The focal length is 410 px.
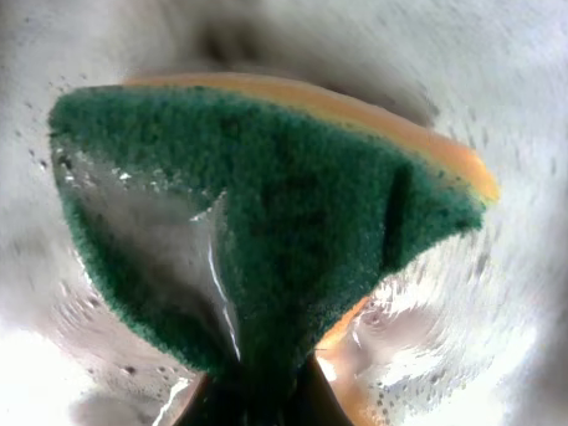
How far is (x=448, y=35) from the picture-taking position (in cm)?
8.9

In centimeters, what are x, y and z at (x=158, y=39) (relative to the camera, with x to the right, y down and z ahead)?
(-2.8, -3.8, 8.7)

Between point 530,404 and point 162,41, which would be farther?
point 530,404

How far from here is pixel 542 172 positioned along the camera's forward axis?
0.096 meters

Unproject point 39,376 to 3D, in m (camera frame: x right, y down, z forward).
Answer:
(-0.064, 0.043, 0.102)

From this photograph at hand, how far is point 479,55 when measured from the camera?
90mm

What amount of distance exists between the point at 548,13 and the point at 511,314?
71 mm

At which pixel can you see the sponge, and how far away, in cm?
[267, 235], 7.7 cm

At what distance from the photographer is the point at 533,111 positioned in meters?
0.093

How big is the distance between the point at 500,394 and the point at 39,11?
5.71 inches

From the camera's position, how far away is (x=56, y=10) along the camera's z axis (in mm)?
85

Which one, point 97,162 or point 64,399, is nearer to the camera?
point 97,162

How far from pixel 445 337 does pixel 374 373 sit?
20 mm

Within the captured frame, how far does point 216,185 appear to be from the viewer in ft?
0.254

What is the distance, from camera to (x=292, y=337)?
78mm

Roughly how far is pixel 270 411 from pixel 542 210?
78mm

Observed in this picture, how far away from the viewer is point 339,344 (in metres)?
0.104
